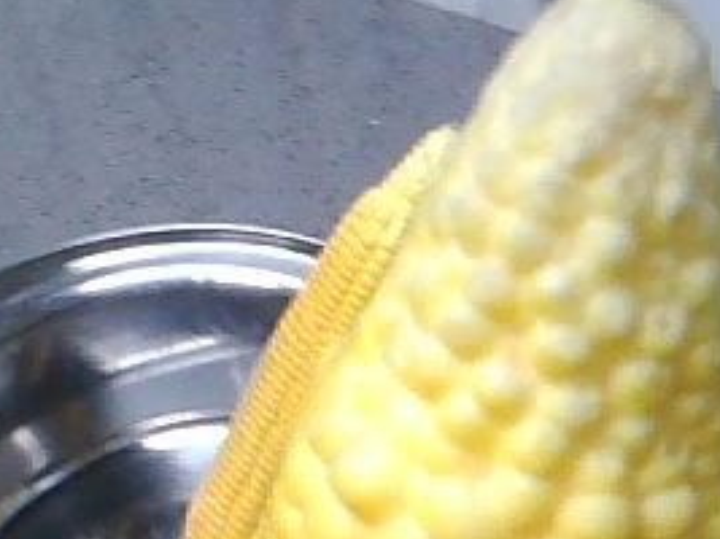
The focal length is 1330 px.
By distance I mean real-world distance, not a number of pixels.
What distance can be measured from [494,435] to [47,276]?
0.404 meters

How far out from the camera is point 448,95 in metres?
0.722

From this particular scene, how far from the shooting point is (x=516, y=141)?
9.0 centimetres

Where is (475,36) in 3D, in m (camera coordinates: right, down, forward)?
(0.066, -0.133, 0.760)

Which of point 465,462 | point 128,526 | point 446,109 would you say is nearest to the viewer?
point 465,462

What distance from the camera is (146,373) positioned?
503 mm

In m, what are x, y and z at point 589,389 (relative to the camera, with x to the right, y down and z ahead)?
(0.016, 0.008, 0.090)

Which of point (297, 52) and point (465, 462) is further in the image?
point (297, 52)

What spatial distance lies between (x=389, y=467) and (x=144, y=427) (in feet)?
1.415

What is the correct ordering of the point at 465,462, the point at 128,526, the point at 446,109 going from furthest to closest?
the point at 446,109
the point at 128,526
the point at 465,462

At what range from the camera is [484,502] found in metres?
0.092

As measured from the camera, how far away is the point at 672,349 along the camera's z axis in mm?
91

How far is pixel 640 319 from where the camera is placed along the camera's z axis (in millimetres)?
90

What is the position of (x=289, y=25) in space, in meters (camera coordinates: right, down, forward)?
(-0.039, -0.140, 0.781)

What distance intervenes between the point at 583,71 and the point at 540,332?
0.018 metres

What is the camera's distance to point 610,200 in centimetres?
8.8

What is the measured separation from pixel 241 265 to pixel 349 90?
0.932ft

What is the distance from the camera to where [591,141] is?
0.289 ft

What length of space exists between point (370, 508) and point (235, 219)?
58.3 cm

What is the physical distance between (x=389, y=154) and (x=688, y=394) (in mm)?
608

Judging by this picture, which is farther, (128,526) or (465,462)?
(128,526)

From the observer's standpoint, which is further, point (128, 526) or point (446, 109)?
point (446, 109)

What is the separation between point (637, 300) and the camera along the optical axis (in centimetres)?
8.9
